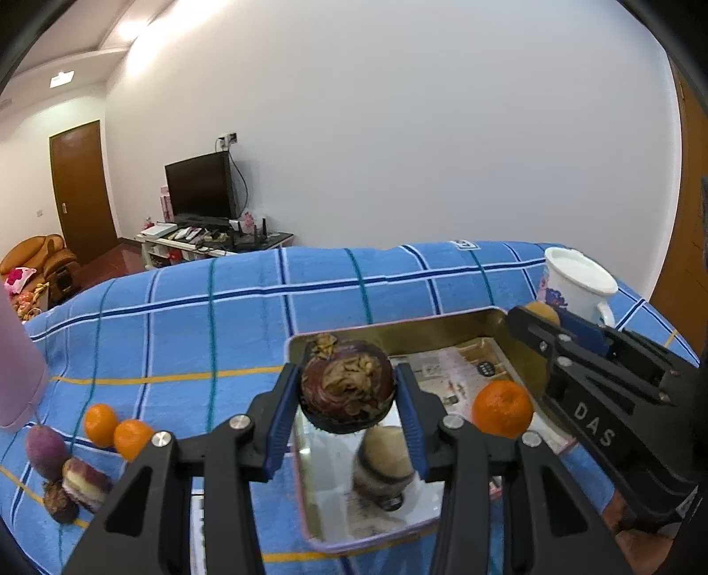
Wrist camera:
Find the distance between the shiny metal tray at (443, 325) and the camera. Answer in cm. 23.0 cm
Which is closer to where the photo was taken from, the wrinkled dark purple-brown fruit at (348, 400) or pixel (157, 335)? the wrinkled dark purple-brown fruit at (348, 400)
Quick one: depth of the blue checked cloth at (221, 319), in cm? 24.8 cm
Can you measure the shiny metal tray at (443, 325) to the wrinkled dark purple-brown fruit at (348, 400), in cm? 15.7 cm
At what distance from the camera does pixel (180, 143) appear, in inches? 63.0 in
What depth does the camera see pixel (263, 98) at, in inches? 46.1 in
